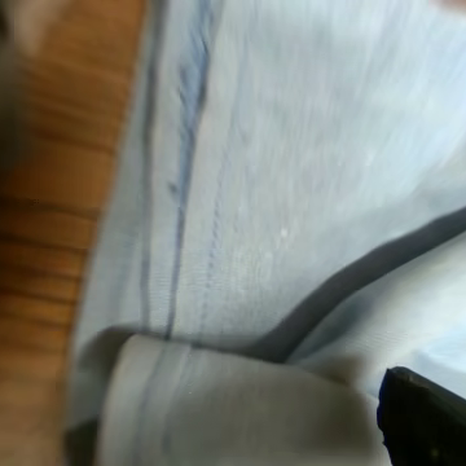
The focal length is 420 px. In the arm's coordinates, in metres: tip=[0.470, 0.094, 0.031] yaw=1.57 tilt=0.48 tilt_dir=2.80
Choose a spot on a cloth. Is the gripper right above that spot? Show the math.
Cloth: at (348, 227)
Going straight down, the gripper lands at: (162, 351)
Offset right in the image ~ 0.059 m
Offset up in the image ~ 0.036 m
Image right, in the arm's axes = (cos(yaw), sin(yaw)) = (cos(1.57), sin(1.57)) = (0.001, 1.000)
Image up, in the arm's axes = (-sin(yaw), cos(yaw)) = (-1.000, 0.001)
Move = offset right * image right + offset up * image up = 0.059 * (0.001, 1.000) + 0.036 * (-1.000, 0.001) = (-0.036, 0.059) m
New position = tip + move = (0.470, 0.094) + (-0.036, 0.059) = (0.434, 0.153) m
Length of the move = sqrt((-0.036)**2 + 0.059**2) = 0.069 m
Lined up (within 0.02 m)? 0.069 >= 0.02, so no
